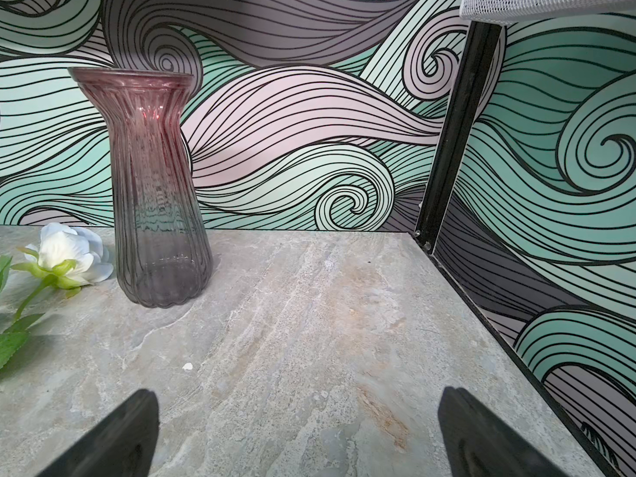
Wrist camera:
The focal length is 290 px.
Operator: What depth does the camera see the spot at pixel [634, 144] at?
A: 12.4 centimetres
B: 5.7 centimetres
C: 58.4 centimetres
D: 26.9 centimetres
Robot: D
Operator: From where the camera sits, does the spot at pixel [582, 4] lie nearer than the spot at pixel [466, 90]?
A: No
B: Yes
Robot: B
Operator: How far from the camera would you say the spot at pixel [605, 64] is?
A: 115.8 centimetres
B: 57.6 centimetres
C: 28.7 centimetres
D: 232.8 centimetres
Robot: C
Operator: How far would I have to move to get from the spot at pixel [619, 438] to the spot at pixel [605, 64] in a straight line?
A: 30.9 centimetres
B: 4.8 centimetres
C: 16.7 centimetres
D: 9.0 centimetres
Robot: A
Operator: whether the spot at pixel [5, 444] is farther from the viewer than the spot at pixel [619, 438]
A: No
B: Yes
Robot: A
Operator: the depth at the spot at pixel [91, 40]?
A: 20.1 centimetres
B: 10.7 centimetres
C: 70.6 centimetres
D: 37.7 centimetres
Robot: D
